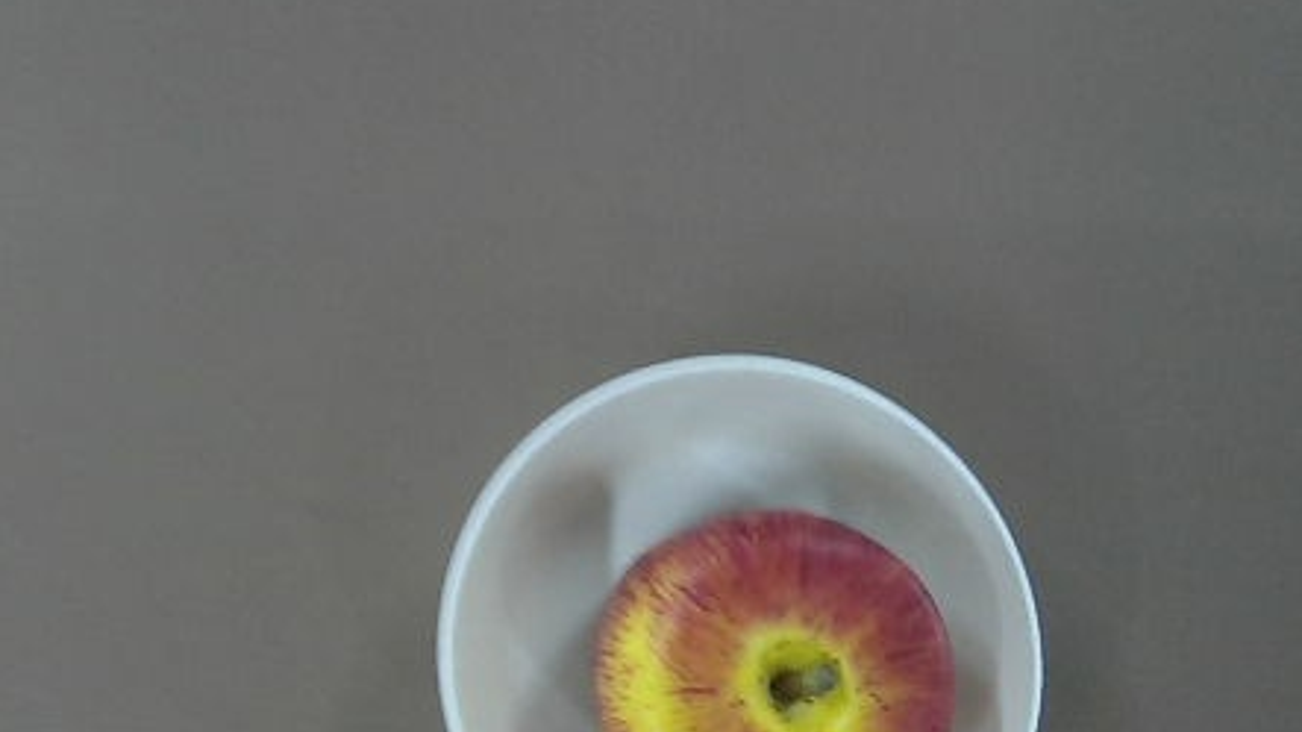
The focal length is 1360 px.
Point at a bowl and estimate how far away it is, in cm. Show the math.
Pixel: (671, 445)
Opposite edges: (439, 662), (1038, 662)
Size in the image = 1038 − 439 = 599 px
Actual size ≈ 11.5 cm
Depth = focal length × actual size / size in the image = 1360 × 11.5 / 599 = 26.1 cm
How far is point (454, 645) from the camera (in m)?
0.263
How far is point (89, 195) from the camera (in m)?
0.288
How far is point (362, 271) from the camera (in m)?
0.285
